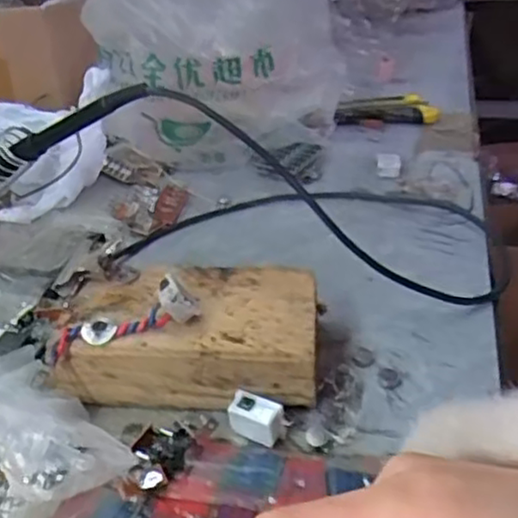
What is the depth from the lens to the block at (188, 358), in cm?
38.9
